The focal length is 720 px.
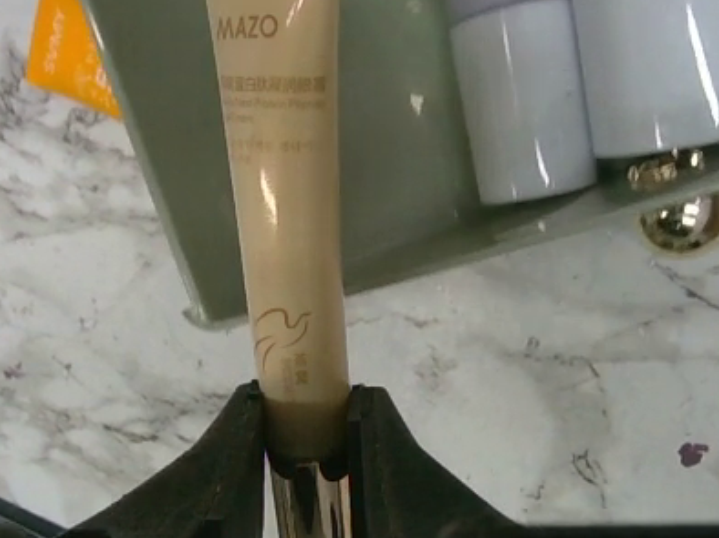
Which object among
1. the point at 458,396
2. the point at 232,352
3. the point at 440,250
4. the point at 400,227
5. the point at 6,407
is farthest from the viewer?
the point at 6,407

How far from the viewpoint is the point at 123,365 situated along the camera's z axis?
308 mm

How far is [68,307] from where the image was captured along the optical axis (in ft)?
1.023

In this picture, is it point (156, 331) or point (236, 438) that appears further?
point (156, 331)

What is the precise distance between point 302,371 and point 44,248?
224mm

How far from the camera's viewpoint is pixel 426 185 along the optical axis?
8.01 inches

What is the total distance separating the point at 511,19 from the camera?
17.2cm

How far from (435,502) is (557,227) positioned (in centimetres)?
7.3

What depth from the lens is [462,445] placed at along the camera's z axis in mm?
256

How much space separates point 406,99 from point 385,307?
8.2cm

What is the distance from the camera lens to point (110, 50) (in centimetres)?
16.4

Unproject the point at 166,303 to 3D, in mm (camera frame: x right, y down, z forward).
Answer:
(-79, 14, 292)

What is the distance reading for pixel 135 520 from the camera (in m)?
0.079

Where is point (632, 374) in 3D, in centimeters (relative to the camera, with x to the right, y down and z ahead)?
(8.7, 3.4, 22.8)

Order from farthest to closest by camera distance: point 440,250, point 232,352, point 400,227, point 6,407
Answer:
point 6,407
point 232,352
point 400,227
point 440,250

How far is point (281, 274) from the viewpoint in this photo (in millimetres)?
122

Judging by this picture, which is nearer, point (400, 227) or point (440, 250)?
point (440, 250)

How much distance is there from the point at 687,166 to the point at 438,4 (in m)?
0.081

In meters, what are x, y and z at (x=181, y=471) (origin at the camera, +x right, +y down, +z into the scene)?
(-0.025, 0.028, 0.097)

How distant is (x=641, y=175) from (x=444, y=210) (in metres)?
0.061

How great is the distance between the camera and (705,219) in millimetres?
154

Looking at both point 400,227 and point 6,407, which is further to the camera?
point 6,407

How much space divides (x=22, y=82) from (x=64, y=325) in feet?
0.341
